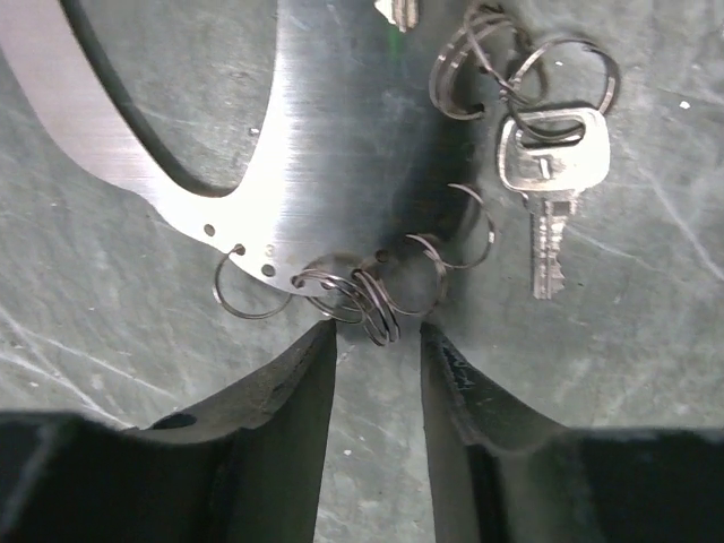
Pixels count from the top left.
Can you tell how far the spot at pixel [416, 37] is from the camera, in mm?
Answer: about 106 millimeters
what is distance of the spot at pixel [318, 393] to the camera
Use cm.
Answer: about 11.2 centimeters
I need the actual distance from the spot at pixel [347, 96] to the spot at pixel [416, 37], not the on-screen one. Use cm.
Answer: about 2.1 centimeters
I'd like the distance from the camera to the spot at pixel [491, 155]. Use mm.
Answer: about 117 millimeters
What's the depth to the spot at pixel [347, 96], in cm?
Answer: about 11.6 centimeters
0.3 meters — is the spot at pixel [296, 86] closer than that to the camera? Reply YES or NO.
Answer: YES
